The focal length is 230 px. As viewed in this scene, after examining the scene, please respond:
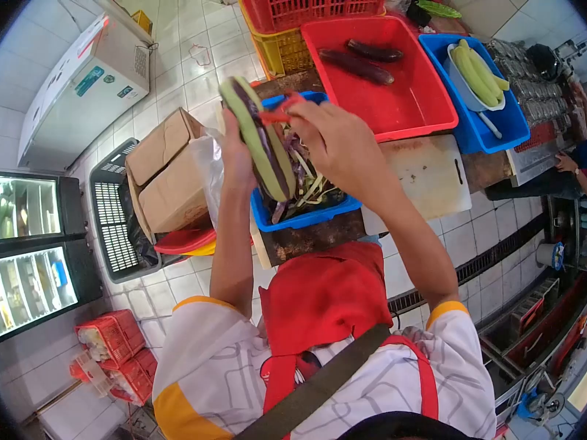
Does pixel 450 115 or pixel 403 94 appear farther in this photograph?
pixel 403 94

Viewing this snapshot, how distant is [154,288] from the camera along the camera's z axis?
1747mm

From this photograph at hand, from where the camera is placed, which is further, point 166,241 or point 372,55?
point 166,241

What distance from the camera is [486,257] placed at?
1.369 metres

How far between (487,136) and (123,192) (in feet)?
5.704

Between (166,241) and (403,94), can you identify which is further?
(166,241)

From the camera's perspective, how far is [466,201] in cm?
52.9

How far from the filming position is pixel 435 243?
25.8 centimetres

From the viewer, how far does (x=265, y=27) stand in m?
0.444

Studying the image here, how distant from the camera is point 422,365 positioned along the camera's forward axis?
0.196m

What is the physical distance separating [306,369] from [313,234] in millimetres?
410

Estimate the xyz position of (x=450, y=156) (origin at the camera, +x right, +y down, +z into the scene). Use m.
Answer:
(0.458, -0.189, 0.525)

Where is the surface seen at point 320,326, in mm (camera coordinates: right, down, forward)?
(32, 130, 252)

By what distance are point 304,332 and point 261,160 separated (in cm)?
23.3

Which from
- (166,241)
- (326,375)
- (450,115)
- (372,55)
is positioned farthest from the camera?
(166,241)

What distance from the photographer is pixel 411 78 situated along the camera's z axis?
51.1 centimetres

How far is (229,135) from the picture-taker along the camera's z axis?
0.949ft

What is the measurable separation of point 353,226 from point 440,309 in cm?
33.6

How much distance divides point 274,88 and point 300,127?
0.431 metres

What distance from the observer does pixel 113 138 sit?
169.3 cm

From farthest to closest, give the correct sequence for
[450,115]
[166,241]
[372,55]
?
1. [166,241]
2. [372,55]
3. [450,115]

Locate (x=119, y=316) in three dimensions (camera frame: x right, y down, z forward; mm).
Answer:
(-1727, 947, 1580)

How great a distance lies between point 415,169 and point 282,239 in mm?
406
